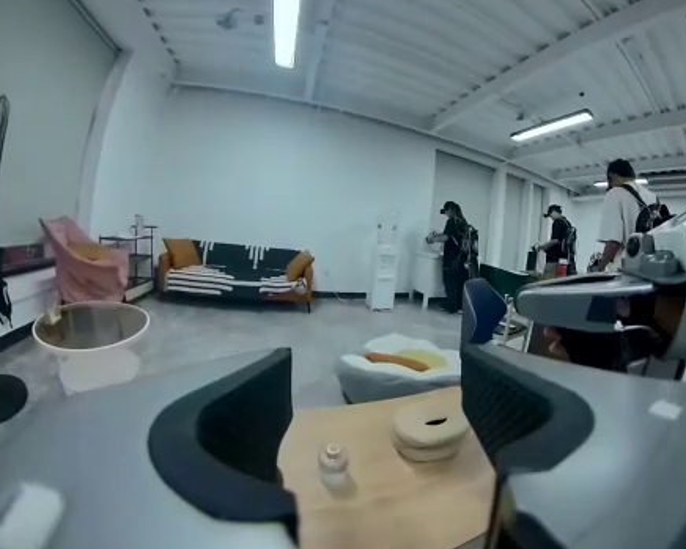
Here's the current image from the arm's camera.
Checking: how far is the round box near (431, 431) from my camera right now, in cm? 54.9 cm.
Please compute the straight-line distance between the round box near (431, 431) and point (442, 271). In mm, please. 2993 mm.
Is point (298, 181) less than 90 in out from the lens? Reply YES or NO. NO.
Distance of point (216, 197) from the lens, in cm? 293.7 cm.
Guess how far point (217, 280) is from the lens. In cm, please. 250.3 cm.
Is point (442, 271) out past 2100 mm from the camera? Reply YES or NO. YES.
